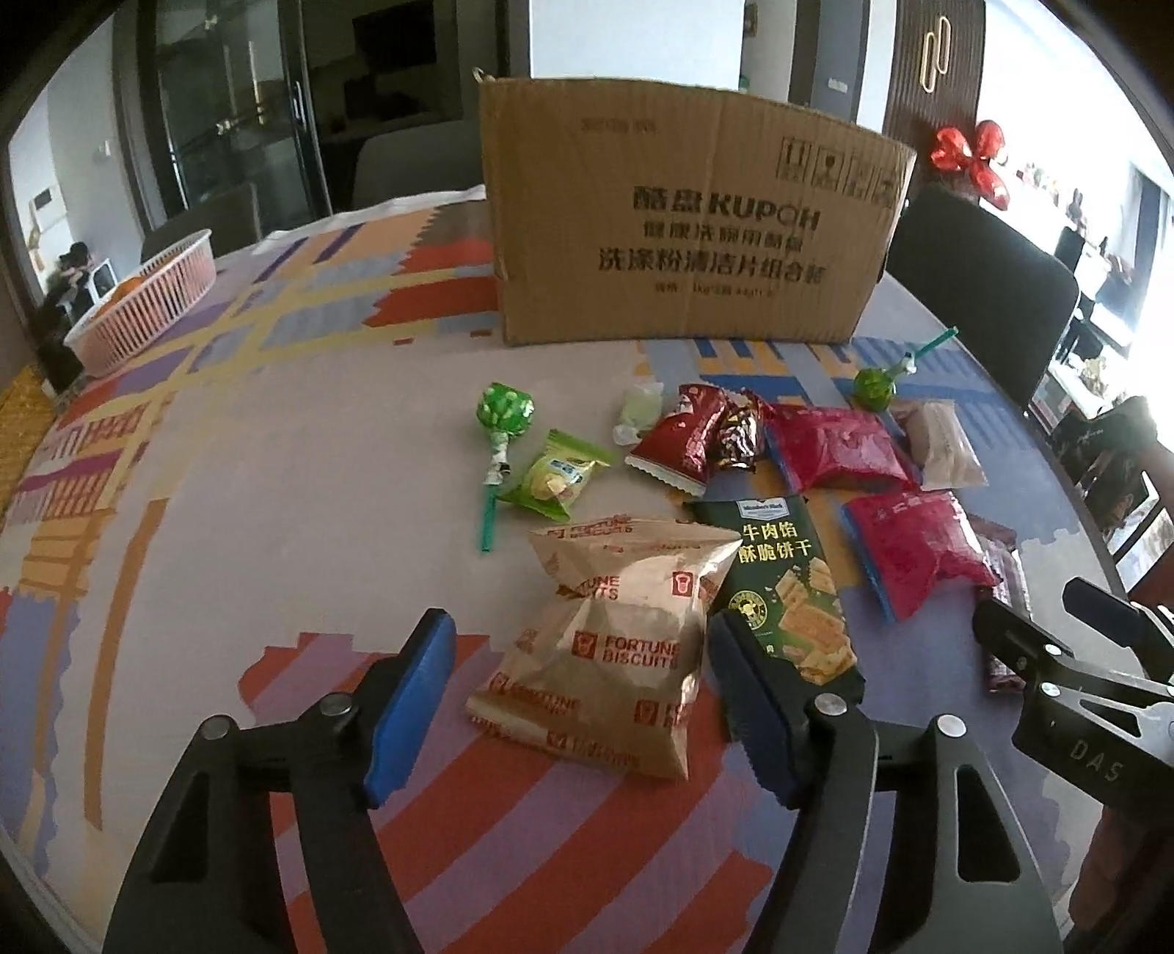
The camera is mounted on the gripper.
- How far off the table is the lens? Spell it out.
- fourteen centimetres
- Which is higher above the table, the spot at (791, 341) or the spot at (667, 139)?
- the spot at (667, 139)
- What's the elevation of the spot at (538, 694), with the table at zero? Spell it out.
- two centimetres
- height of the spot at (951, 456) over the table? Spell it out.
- two centimetres
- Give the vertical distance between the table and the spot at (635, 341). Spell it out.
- zero centimetres
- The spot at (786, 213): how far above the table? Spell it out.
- nine centimetres
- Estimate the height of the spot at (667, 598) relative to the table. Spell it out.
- four centimetres
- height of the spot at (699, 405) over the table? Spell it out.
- two centimetres
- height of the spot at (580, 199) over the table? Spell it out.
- nine centimetres
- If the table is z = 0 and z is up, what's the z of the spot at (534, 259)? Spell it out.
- six centimetres
